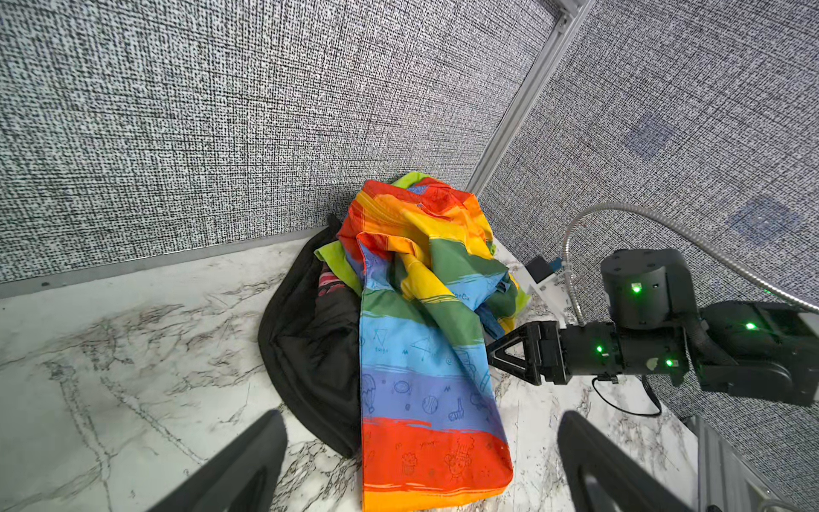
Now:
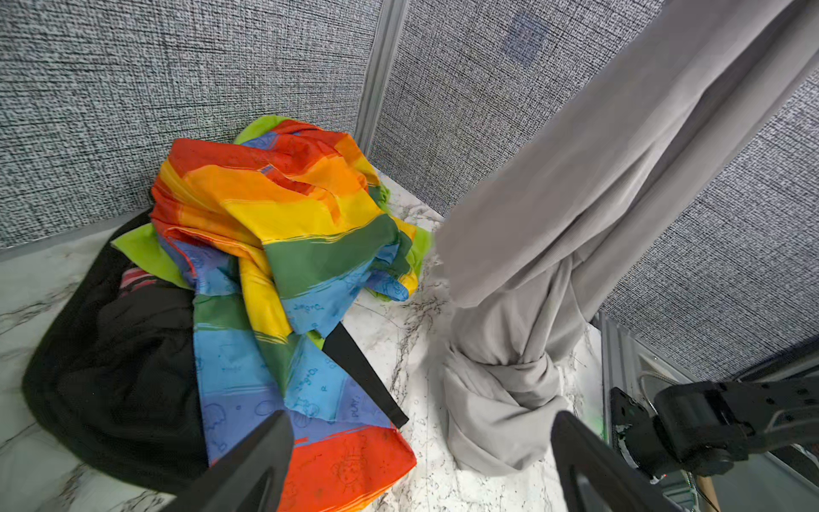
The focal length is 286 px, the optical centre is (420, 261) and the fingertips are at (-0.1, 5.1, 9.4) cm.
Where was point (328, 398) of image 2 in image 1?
[451, 396]
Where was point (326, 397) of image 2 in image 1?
[449, 395]
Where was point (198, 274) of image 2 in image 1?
[367, 273]
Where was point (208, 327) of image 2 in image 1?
[369, 315]
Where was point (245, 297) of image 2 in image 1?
[406, 284]
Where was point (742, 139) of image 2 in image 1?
out of view
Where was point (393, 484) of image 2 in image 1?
[492, 492]
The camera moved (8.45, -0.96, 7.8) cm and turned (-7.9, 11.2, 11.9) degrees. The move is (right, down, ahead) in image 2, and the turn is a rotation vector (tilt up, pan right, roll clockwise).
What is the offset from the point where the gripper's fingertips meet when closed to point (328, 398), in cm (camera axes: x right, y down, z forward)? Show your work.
Same point in image 1: (451, 396)
Lens distortion: small
Corrected for the turn = (451, 396) rotated by (7.9, -11.2, -11.9) degrees = (417, 347)
Disparity in x = 417 - 328 = 89 px
Pixels from centre = 417 - 420 = -3 px
Depth = (focal length × move right - pixels from centre × move ahead) / disparity = (286 × 8.45 - (-3) × 7.8) / 89 = (2416.7 - (-23.4)) / 89 = 2440.1 / 89 = 27.4 cm
Right of the camera ≈ -8.8 cm
Down from the camera ≈ 12.2 cm
Offset = (right, down, depth) - fingertips = (-8.8, 12.2, 27.4) - (-0.1, 5.1, 9.4) = (-8.7, 7.1, 18.0) cm
If I closed now, would that point be between the fingertips? no
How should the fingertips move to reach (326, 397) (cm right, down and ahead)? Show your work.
Same point in image 1: (449, 395)
Lens distortion: small
Corrected for the turn = (449, 395) rotated by (7.9, -11.2, -11.9) degrees = (415, 346)
Disparity in x = 415 - 326 = 89 px
Pixels from centre = 415 - 420 = -5 px
Depth = (focal length × move right - pixels from centre × move ahead) / disparity = (286 × 8.45 - (-5) × 7.8) / 89 = (2416.7 - (-39)) / 89 = 2455.7 / 89 = 27.6 cm
Right of the camera ≈ -9.1 cm
Down from the camera ≈ 12.2 cm
Offset = (right, down, depth) - fingertips = (-9.1, 12.2, 27.6) - (-0.1, 5.1, 9.4) = (-9.0, 7.1, 18.2) cm
If I closed now, would that point be between the fingertips? no
